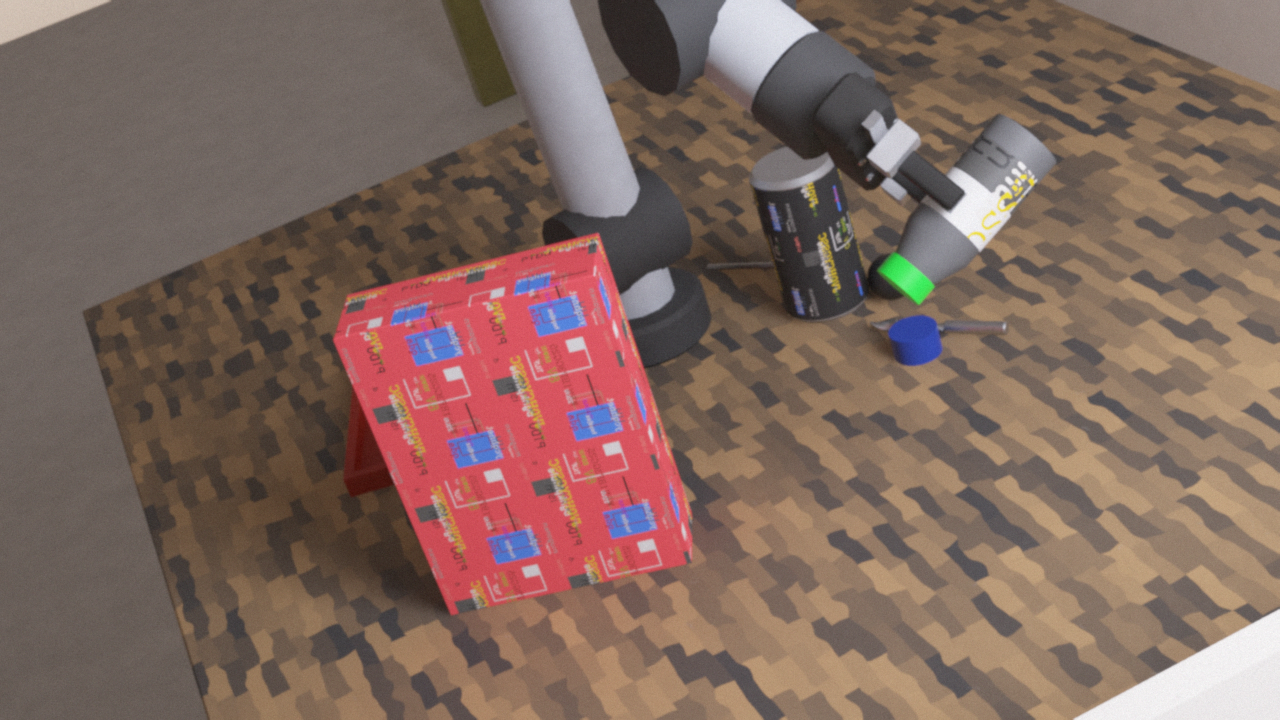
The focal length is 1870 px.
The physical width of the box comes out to 0.17 m.
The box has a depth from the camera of 1.15 m.
